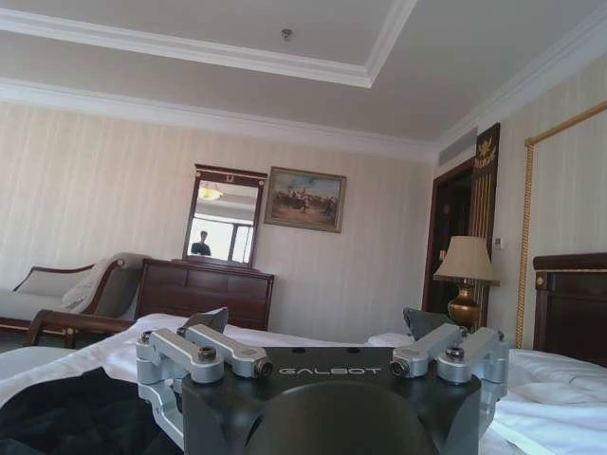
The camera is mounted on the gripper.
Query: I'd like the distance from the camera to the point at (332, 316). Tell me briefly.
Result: It's roughly 3.74 m from the lens.
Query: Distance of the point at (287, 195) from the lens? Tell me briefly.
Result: The point at (287, 195) sits about 3.83 m away.
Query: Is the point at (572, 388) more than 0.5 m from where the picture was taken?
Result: Yes
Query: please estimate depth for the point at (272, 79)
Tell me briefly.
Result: The depth is 3.08 m.
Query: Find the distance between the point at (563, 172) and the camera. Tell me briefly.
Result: I'd say 2.10 m.
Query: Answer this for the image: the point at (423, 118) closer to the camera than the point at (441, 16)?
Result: No
